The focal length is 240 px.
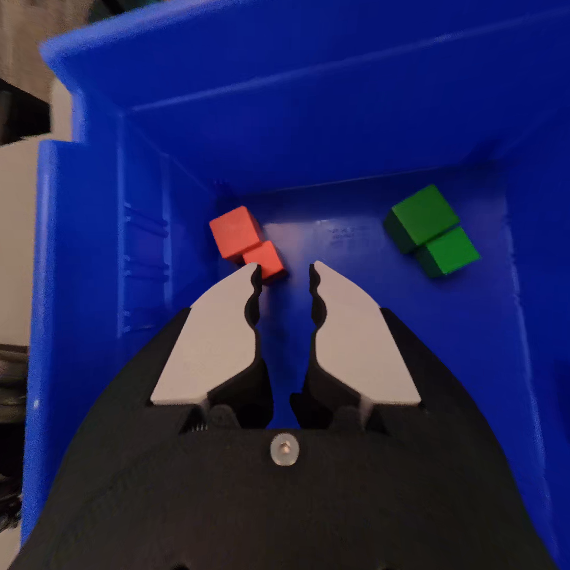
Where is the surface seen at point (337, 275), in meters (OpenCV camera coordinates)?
(0.025, -0.005, 0.112)

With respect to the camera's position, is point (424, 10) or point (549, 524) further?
point (549, 524)

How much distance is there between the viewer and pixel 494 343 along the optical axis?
138mm

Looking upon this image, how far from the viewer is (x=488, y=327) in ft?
0.46

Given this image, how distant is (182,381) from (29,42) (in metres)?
2.13

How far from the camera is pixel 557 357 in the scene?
11.8 cm

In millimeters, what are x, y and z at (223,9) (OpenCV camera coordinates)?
(-19, -85, 74)

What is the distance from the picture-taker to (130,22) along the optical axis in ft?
0.25

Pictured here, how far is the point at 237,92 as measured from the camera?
0.10 m

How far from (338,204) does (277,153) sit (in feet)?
0.17

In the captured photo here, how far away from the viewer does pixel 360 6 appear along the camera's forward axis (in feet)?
0.24

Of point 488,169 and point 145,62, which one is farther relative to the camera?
point 488,169

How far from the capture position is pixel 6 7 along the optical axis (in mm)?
1261

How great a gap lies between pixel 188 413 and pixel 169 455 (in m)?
0.01

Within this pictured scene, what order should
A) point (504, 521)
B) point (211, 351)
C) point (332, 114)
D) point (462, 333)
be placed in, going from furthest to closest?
point (462, 333), point (332, 114), point (211, 351), point (504, 521)

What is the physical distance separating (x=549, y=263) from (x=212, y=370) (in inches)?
6.43

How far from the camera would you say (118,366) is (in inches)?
3.76
